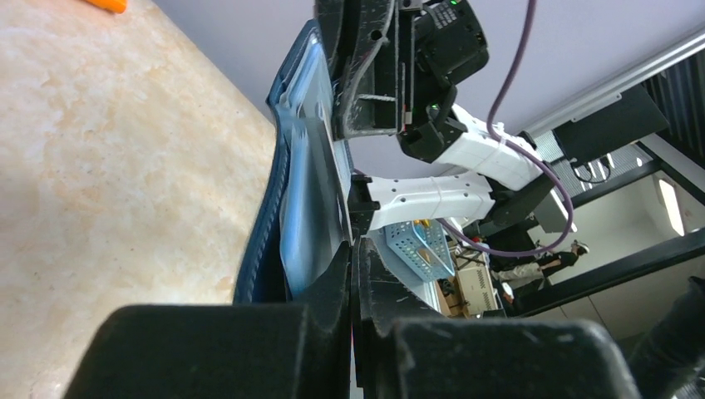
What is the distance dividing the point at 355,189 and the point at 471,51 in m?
0.246

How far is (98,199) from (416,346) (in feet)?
1.314

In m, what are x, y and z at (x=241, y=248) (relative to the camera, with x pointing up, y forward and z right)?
(-0.065, 0.472, -0.154)

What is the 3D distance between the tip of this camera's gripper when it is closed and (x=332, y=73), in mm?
118

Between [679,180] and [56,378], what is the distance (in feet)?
17.045

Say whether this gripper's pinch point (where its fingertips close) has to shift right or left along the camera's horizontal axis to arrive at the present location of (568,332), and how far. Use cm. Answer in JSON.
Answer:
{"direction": "right", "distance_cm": 1.9}

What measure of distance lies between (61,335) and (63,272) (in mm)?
51

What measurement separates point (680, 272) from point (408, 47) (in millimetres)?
4638

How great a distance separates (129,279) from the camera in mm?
331

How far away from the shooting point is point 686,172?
3.827m

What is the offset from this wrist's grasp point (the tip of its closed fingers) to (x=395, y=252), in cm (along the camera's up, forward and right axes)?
(-11.1, 74.3, 9.1)

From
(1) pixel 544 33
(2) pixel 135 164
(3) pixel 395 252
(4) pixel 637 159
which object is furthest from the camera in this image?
(4) pixel 637 159

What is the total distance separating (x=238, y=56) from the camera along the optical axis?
687 millimetres

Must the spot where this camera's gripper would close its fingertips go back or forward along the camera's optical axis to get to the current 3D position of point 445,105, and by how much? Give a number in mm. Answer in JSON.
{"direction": "forward", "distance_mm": 220}

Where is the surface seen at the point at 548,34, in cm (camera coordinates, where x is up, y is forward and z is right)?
(30.7, 66.2, 35.3)

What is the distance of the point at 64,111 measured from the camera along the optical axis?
1.168 ft

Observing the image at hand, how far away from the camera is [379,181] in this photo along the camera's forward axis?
521 millimetres

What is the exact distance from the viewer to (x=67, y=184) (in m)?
0.325

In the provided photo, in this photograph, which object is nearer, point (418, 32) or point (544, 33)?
point (418, 32)

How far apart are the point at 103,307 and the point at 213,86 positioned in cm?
41.3

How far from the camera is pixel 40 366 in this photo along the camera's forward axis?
25.0 cm

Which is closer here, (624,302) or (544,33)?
(544,33)

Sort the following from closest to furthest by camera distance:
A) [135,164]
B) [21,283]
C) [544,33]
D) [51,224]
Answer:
1. [21,283]
2. [51,224]
3. [135,164]
4. [544,33]

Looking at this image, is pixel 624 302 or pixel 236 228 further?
pixel 624 302

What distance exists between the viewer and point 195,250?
410 mm

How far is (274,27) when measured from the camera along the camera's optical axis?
0.656 metres

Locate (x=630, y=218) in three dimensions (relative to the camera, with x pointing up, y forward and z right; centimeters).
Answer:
(-21.4, 408.4, 312.9)
